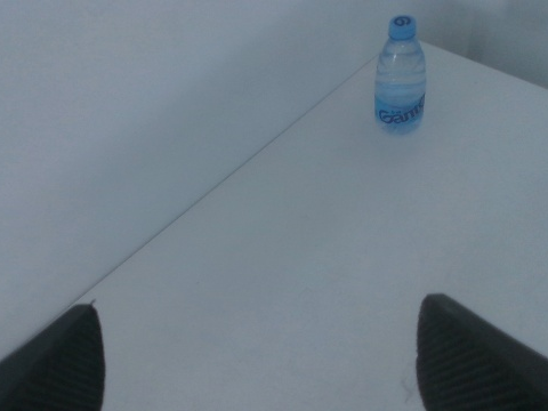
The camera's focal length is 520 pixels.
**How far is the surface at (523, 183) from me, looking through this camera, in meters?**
0.651 meters

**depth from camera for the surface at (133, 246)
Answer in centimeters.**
69.3 centimeters

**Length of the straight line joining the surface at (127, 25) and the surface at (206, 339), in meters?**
0.361 meters

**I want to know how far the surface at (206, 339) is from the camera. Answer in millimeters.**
612 millimeters

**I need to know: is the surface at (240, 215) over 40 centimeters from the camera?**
yes

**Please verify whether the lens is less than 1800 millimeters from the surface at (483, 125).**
yes

